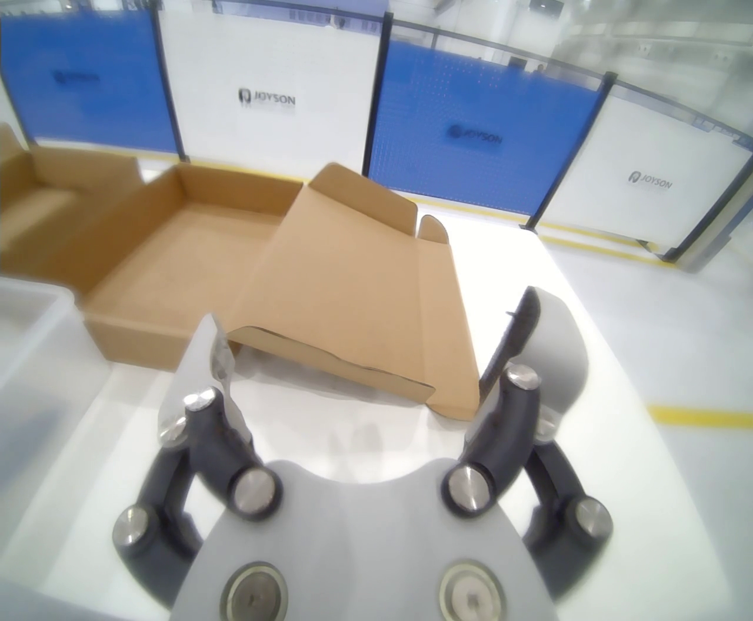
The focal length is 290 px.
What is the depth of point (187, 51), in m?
1.789
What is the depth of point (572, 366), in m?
0.081
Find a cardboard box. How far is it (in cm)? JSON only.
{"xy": [322, 274], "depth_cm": 33.0}
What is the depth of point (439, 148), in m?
2.104
